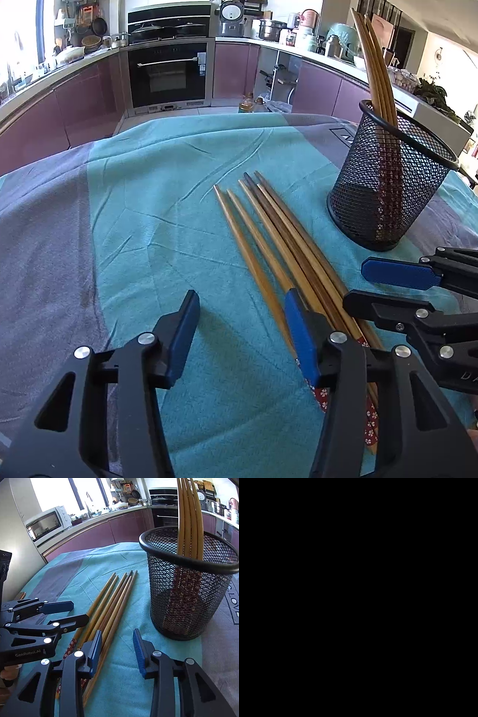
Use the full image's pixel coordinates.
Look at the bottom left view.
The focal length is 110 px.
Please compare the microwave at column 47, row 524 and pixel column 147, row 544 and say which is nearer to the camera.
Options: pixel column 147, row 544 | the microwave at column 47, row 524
pixel column 147, row 544
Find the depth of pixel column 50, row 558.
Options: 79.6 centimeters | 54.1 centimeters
54.1 centimeters
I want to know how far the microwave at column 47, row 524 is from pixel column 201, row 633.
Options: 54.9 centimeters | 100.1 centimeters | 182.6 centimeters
100.1 centimeters
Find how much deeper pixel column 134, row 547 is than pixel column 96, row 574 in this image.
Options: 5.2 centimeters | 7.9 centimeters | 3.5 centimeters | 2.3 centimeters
3.5 centimeters
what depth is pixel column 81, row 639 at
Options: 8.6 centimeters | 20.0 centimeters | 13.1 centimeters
13.1 centimeters
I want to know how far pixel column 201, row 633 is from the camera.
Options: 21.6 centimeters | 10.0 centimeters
10.0 centimeters
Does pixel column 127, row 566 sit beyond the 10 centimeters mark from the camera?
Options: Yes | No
Yes
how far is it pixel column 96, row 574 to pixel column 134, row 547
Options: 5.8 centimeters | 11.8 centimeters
11.8 centimeters
